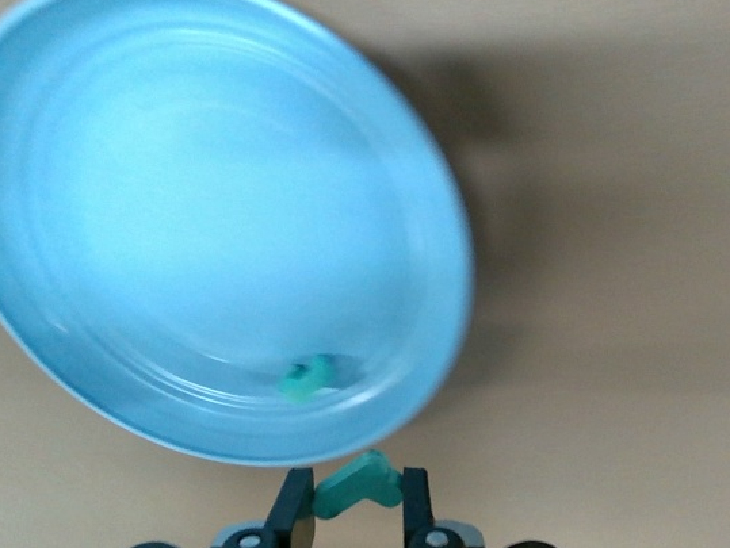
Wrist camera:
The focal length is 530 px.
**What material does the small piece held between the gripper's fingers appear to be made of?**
Plastic or foam, apparently

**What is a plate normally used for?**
Serving or holding food

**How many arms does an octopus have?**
An octopus has eight arms.

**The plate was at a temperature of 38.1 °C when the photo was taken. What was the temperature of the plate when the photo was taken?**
38.1 °C

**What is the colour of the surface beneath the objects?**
The surface is a light brown or beige colour.

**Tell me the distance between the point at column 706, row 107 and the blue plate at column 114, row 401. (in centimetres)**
~26.4 centimeters

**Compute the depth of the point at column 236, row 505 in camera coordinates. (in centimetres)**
~29.7 centimeters

